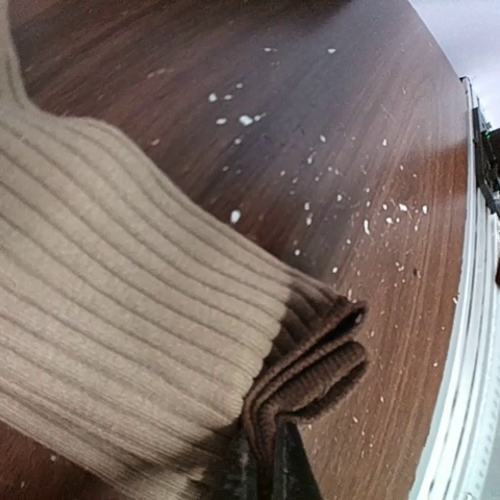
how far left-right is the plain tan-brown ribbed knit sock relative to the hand Left 40 millimeters.
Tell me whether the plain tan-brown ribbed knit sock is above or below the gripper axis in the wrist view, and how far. Up 45 millimeters.
